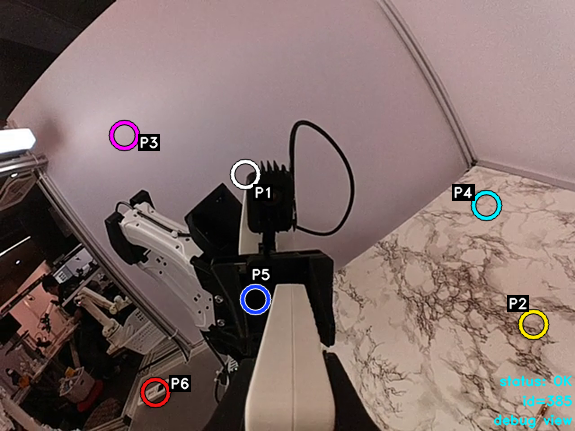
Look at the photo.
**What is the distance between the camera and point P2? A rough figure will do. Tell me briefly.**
It's 0.31 meters away.

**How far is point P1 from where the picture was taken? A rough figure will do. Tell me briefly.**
0.76 meters from the camera.

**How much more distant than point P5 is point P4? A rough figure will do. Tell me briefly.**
Looks like 0.32 meters.

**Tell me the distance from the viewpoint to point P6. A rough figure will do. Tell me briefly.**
0.72 meters from the camera.

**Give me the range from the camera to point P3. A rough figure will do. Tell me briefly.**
Roughly 0.71 meters from the viewpoint.

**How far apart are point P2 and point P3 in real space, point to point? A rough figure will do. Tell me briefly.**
Looks like 0.92 meters.

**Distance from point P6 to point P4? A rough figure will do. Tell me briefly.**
About 0.97 meters apart.

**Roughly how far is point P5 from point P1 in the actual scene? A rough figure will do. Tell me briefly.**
~0.53 meters

